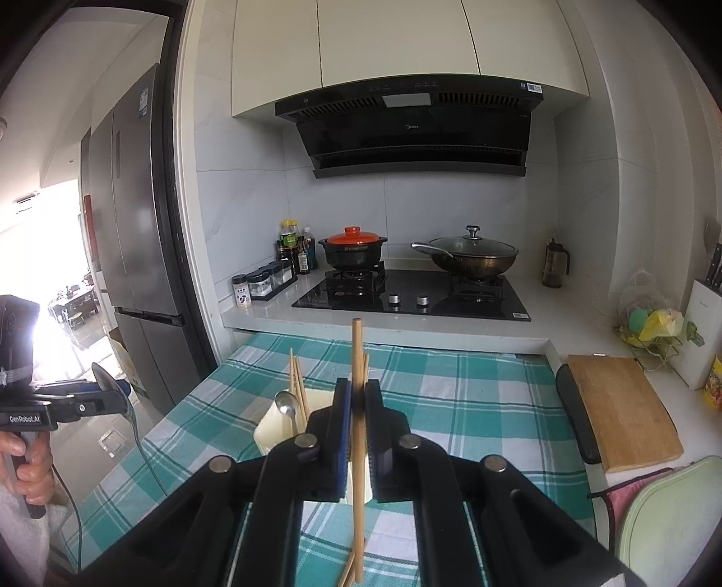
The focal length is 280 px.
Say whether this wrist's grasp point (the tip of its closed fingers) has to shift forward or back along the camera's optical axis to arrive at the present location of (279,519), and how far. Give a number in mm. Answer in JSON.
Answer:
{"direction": "back", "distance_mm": 84}

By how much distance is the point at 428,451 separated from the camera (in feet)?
0.227

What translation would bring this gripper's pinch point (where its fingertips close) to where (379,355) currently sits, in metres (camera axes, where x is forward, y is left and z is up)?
(0.574, -0.059, -0.074)

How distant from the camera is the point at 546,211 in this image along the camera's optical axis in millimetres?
920

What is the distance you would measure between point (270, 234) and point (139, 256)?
598 mm

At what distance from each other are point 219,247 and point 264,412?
0.611 metres

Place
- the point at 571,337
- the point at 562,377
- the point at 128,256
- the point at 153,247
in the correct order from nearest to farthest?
the point at 562,377
the point at 571,337
the point at 153,247
the point at 128,256

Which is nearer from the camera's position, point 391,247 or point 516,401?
point 516,401

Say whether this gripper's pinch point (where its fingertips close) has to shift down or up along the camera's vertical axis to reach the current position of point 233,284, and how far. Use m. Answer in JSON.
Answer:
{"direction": "up", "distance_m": 0.131}

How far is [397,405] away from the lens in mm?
538

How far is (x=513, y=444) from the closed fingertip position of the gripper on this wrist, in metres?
0.437

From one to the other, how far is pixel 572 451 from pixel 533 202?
0.993m

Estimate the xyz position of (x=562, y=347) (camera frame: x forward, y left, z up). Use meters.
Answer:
(0.543, -0.512, -0.086)

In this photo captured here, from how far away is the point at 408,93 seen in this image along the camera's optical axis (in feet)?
2.145

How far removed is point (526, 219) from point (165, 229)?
1374 millimetres

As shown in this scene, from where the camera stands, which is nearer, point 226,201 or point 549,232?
point 226,201

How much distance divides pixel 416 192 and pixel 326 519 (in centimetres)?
115.0

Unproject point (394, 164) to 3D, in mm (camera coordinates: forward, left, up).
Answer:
(973, -151, 579)

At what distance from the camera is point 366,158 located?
3.261 ft

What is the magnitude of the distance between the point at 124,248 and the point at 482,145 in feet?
5.051

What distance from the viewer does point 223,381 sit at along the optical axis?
25.07 inches

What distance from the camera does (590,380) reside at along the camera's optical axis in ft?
1.286

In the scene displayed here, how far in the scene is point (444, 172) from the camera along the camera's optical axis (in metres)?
1.008

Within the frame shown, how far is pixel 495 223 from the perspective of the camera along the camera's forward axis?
102.3cm

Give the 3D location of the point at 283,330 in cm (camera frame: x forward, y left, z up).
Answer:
(82.6, 22.3, -5.6)

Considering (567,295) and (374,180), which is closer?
(567,295)

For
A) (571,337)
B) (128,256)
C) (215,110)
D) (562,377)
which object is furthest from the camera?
(128,256)
